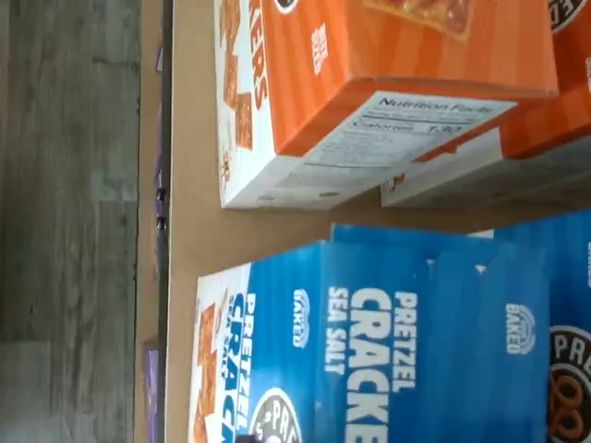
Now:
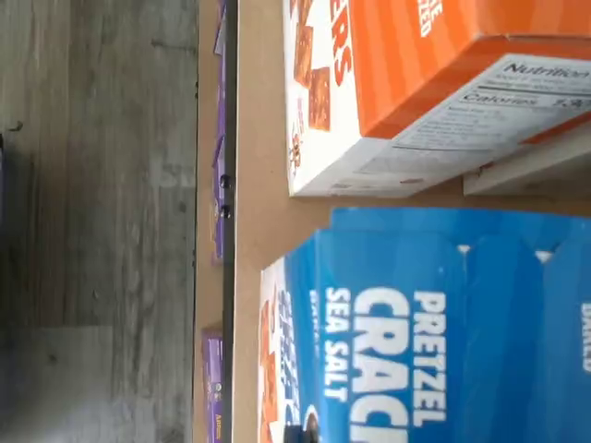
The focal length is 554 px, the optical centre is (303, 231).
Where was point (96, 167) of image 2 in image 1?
[34, 181]
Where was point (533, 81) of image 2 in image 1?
[405, 112]
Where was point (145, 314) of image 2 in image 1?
[85, 329]
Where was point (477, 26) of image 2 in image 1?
[350, 69]
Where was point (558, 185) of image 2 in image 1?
[460, 199]
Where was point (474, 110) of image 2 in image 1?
[364, 134]
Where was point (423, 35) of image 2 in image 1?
[316, 73]
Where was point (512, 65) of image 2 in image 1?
[384, 100]
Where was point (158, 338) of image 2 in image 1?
[98, 353]
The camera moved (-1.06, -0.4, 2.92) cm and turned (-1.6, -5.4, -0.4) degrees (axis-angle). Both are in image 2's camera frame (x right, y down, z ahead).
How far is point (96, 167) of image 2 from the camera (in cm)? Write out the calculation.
In image 1: (34, 181)
Lens distortion: small
Corrected for the turn = (34, 181) rotated by (1.6, 5.4, 0.4) degrees = (96, 166)
Disparity in y = 166 - 167 = -1 px, too small to triangulate
Depth: about 102.7 cm
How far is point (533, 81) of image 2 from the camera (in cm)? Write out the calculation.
In image 1: (405, 112)
Lens distortion: small
Corrected for the turn = (405, 112) rotated by (1.6, 5.4, 0.4) degrees = (462, 94)
Disparity in x = 462 - 533 = -71 px
Pixels from centre = 462 - 303 = 159 px
Depth = (focal length * move right - pixels from centre * move ahead) / disparity = (554 * (-1.06) - 159 * 2.92) / (-71) = (-587.24 - 464.28) / (-71) = -1051.52 / (-71) = 14.8 cm
